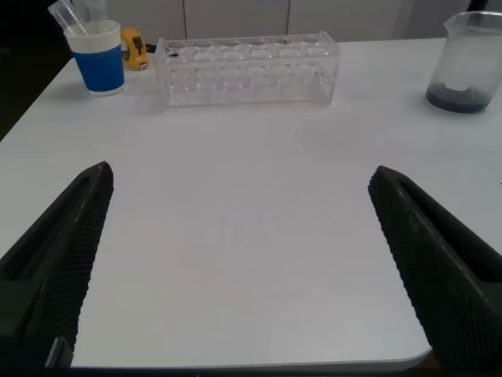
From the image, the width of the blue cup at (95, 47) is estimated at 2.5 inches.
